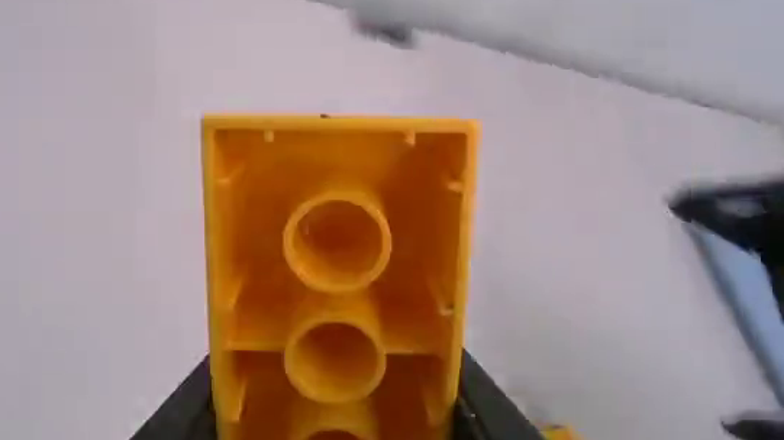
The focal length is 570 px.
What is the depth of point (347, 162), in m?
0.075
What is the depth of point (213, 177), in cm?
7.0
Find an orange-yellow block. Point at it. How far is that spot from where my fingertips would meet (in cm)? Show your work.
Where the fingertips would meet: at (335, 375), depth ≈ 9.5 cm
Orange-yellow block: at (338, 382), depth ≈ 7.4 cm
Forward = object depth − fingertip depth = 7.4 − 9.5 = -2.1 cm
Right of the fingertips ≈ 0.0 cm
Down from the fingertips ≈ -0.7 cm
Total distance = √(forward² + right² + down²) = √((-2.1)² + 0.0² + (-0.7)²) = 2.2 cm
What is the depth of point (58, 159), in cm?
32.1
